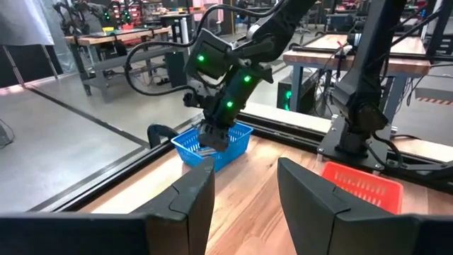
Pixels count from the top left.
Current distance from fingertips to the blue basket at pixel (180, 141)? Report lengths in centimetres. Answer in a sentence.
The gap from the gripper tips to the blue basket at pixel (180, 141) is around 41.6 centimetres.
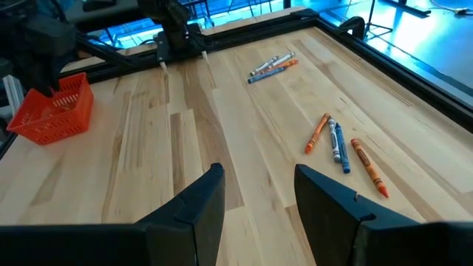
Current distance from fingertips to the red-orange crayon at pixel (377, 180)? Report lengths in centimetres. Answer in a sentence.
The gap from the gripper tips to the red-orange crayon at pixel (377, 180) is around 23.7 centimetres.
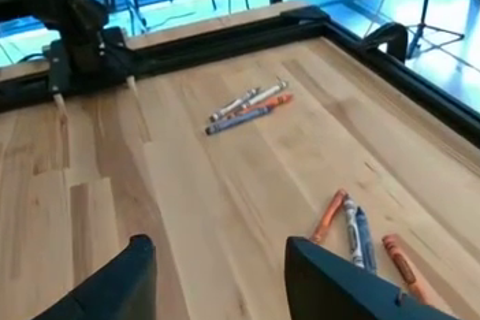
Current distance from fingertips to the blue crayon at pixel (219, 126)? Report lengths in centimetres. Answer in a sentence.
The gap from the gripper tips to the blue crayon at pixel (219, 126) is around 42.7 centimetres.
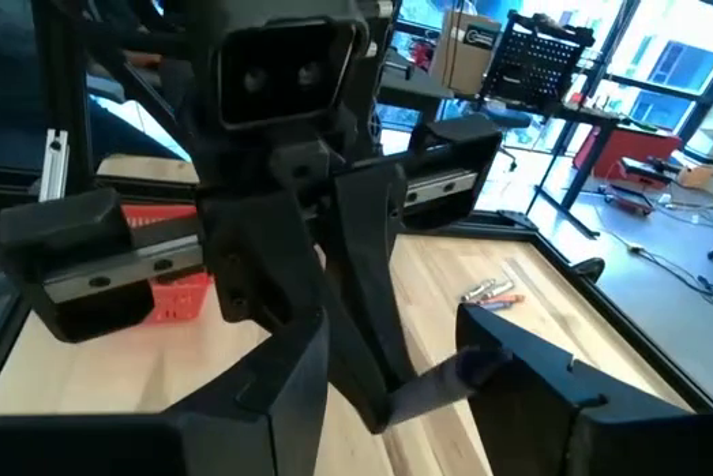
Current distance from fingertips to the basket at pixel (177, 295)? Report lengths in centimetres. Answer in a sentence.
The gap from the gripper tips to the basket at pixel (177, 295) is around 37.9 centimetres.
